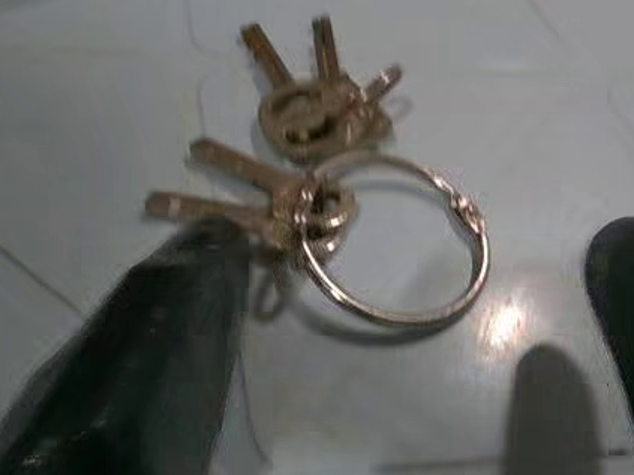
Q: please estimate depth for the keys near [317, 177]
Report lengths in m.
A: 0.131 meters
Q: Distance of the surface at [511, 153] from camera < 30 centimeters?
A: Yes
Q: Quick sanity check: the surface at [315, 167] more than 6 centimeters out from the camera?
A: Yes
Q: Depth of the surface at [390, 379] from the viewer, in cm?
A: 11.0 centimeters
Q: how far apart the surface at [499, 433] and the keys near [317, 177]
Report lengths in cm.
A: 6.2 centimeters
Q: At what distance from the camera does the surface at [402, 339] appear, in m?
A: 0.114 meters
